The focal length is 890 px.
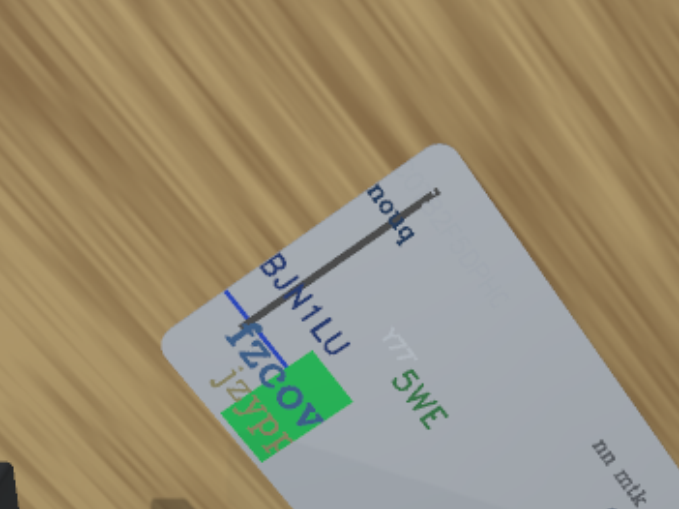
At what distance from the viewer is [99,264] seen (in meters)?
0.133

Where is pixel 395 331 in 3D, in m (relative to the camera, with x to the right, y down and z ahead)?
(0.009, 0.012, 0.135)

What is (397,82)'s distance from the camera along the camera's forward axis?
12.5 centimetres

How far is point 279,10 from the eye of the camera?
12.2 centimetres

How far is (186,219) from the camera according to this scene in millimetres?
131

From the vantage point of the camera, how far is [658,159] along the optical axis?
12.8cm

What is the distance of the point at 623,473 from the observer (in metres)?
0.142

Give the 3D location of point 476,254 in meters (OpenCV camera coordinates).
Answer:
(0.020, 0.000, 0.131)

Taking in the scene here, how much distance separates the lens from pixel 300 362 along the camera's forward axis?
0.137 metres

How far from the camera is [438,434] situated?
0.460 ft
